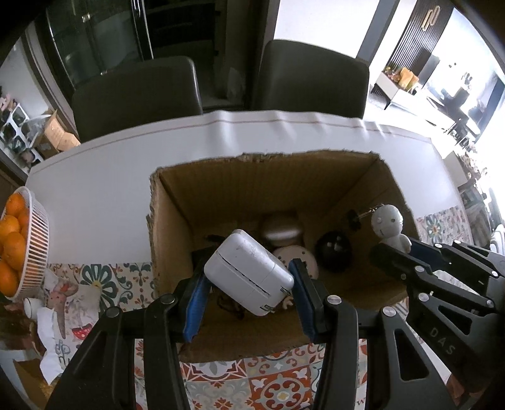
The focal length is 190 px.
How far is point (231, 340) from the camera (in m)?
0.136
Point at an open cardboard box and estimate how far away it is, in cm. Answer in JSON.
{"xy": [268, 177], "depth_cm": 18.4}
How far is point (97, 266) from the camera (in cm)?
24.5
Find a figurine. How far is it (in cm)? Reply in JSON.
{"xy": [389, 226], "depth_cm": 11.7}
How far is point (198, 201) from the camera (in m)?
0.202
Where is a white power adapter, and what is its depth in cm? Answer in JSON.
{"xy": [247, 275], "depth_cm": 9.2}
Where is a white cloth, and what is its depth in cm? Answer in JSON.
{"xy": [189, 142], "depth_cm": 34.7}
